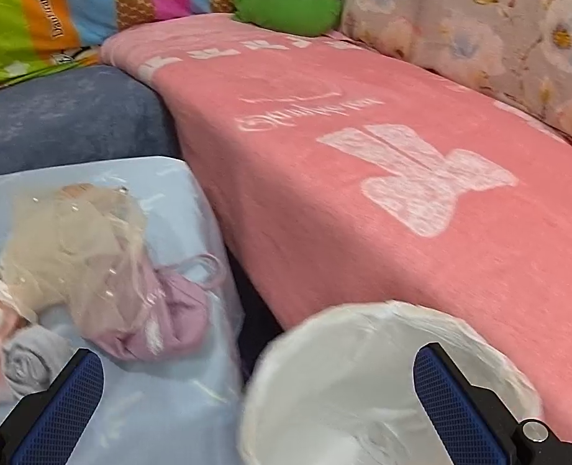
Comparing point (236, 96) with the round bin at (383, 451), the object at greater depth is point (236, 96).
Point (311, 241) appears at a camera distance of 0.454 m.
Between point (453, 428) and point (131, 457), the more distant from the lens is point (131, 457).
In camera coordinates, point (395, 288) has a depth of 0.366 m.
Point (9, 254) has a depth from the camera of 0.287 m.
